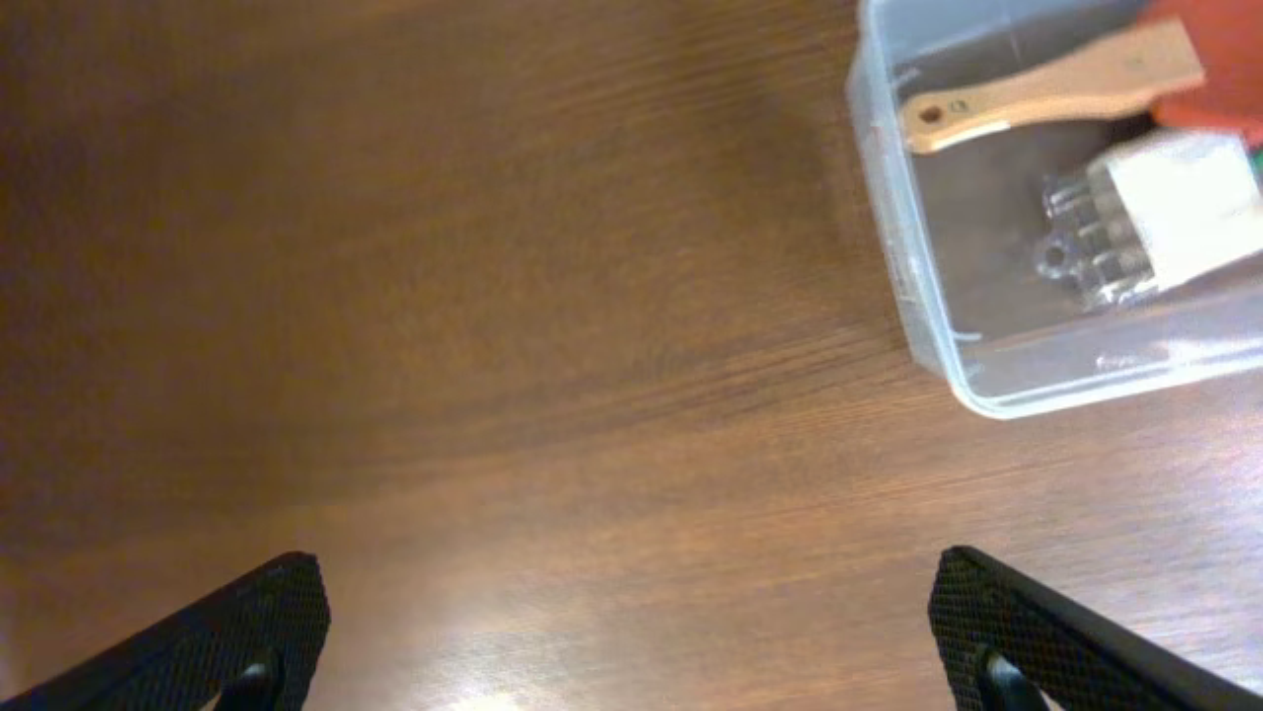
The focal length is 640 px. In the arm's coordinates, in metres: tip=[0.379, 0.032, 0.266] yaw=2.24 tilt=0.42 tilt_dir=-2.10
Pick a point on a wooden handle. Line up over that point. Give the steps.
Wooden handle: at (1137, 66)
Spot straight below the gripper: (708, 386)
Gap right in the image ≈ 0.201 m
Gap up in the image ≈ 0.162 m
Image right, in the arm's axes = (cos(yaw), sin(yaw)) = (cos(2.24), sin(2.24)) = (-0.620, 0.784)
Image up, in the arm's axes = (-sin(yaw), cos(yaw)) = (-0.784, -0.620)
Move = gap right · image right + gap up · image up = 0.201 · (-0.620, 0.784) + 0.162 · (-0.784, -0.620) = (-0.252, 0.057) m
Goal = tip + move = (0.379, 0.032) + (-0.252, 0.057) = (0.127, 0.089) m
Distance to move = √((-0.252)² + 0.057²) = 0.258 m
Lined up to begin with (within 0.02 m)? 0.258 ≥ 0.02, so no
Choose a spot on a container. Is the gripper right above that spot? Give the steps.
Container: at (1033, 356)
Spot straight below the gripper: (708, 386)
Gap right in the image ≈ 0.173 m
Gap up in the image ≈ 0.022 m
Image right, in the arm's axes = (cos(yaw), sin(yaw)) = (cos(2.24), sin(2.24)) = (-0.620, 0.784)
Image up, in the arm's axes = (-sin(yaw), cos(yaw)) = (-0.784, -0.620)
Move = gap right · image right + gap up · image up = 0.173 · (-0.620, 0.784) + 0.022 · (-0.784, -0.620) = (-0.125, 0.122) m
Goal = tip + move = (0.379, 0.032) + (-0.125, 0.122) = (0.254, 0.154) m
Distance to move = √((-0.125)² + 0.122²) = 0.175 m
Lined up (within 0.02 m)? 0.175 ≥ 0.02, so no
